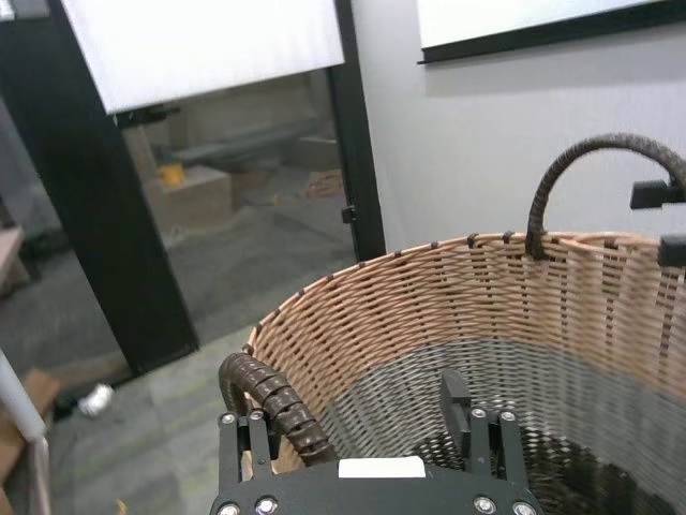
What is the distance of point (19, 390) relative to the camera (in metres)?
1.201

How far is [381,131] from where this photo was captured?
1872 millimetres

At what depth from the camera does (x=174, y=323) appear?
1.722 metres

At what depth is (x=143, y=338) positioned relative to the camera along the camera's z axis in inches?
65.59

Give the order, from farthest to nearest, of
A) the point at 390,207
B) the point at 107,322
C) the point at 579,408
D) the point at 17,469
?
the point at 390,207
the point at 107,322
the point at 17,469
the point at 579,408

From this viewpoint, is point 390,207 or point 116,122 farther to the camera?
point 390,207

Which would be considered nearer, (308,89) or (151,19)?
(151,19)

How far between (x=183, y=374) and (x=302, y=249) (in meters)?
0.753

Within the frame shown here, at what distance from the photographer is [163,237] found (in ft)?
5.371

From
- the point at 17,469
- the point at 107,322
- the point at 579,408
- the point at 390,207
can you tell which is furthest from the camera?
the point at 390,207

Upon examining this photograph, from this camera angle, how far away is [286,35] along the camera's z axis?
1629 millimetres

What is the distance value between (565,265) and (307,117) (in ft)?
5.520

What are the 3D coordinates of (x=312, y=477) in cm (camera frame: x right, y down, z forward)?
(-0.5, 4.5, 8.6)

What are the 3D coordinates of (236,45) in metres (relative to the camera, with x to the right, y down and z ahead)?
(-0.376, -0.800, 1.546)

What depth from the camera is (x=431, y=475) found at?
0.087m

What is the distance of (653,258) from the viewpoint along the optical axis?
222 mm

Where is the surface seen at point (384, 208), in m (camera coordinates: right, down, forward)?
(0.227, -0.261, 2.068)

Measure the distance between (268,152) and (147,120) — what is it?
479 millimetres

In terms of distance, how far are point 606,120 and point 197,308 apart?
1.585 metres

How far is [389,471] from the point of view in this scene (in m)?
0.088

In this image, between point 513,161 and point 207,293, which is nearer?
point 513,161

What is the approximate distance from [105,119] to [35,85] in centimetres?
20.1

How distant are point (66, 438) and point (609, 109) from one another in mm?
1965
